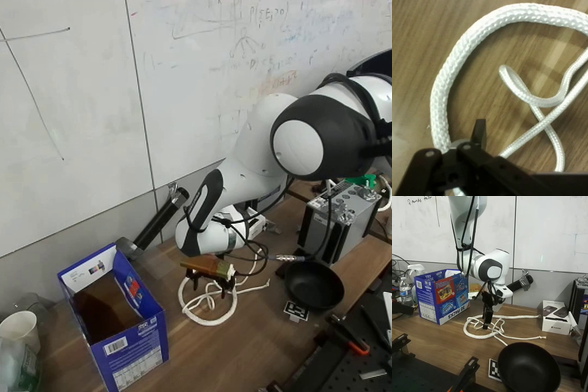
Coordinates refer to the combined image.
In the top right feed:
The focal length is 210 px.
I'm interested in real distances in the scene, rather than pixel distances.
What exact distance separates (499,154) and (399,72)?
4.49 inches

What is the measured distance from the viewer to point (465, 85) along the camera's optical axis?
0.604ft

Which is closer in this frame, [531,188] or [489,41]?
[531,188]

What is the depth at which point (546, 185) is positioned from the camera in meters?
0.082

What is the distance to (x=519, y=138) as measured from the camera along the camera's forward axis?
18.2 cm

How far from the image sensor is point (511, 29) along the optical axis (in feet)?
0.580

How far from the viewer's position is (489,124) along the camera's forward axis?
18.6 cm

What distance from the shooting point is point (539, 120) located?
0.586 ft

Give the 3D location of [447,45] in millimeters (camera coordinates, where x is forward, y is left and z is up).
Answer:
(182, 37, 45)

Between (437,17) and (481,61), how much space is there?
0.173 ft

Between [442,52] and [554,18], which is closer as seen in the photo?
[554,18]

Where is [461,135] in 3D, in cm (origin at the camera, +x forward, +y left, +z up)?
(18.9, 2.6, -3.4)

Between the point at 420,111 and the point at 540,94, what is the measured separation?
0.108 metres

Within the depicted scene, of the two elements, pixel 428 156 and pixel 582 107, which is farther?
pixel 582 107

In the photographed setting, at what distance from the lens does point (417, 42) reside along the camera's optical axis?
184 mm

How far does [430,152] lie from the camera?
109mm

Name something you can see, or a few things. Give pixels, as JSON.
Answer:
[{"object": "thin rope", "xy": [546, 122]}, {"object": "thick rope", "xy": [530, 13]}]

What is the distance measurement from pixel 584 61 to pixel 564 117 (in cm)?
5.1
